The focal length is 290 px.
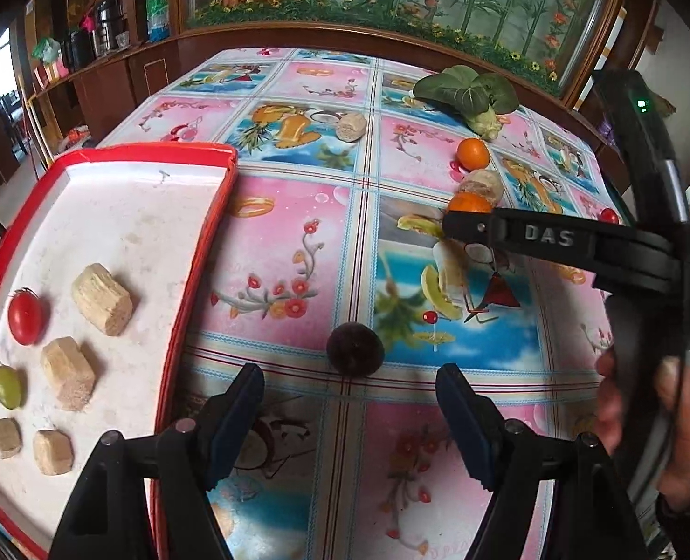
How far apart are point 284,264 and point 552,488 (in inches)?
8.78

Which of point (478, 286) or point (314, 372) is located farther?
point (478, 286)

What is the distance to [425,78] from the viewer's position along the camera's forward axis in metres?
0.288

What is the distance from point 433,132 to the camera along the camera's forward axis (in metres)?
0.282

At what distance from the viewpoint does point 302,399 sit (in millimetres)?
127

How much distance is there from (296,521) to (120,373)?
4.52 inches

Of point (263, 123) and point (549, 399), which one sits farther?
point (263, 123)

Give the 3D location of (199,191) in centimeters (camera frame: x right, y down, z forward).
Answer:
(-10.6, -6.5, 18.2)

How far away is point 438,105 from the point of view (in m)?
0.333

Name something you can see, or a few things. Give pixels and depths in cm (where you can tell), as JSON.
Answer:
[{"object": "dark round plum", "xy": [355, 349], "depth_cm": 12.2}, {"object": "green grape", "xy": [7, 386]}, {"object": "red tray", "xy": [204, 250], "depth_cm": 13.3}, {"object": "cherry tomato", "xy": [610, 215]}]

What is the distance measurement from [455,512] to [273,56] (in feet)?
1.889

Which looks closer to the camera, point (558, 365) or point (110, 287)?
point (110, 287)

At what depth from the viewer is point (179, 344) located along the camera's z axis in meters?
0.112

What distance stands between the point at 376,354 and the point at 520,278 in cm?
13.8

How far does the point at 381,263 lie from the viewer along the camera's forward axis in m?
0.175

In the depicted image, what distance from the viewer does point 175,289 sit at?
14.2 centimetres

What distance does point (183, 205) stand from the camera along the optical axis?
6.82 inches

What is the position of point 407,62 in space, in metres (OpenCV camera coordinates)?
(0.239, -0.861, 0.869)
